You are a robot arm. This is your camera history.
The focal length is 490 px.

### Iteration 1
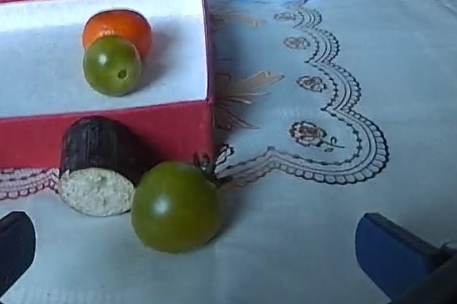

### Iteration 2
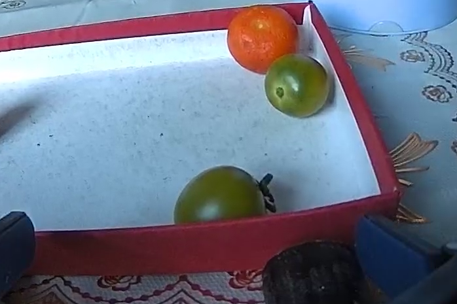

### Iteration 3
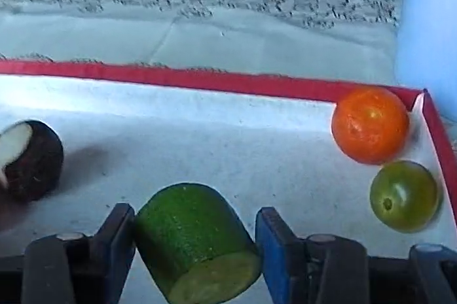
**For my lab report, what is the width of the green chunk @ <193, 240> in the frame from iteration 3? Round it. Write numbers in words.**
Three centimetres.

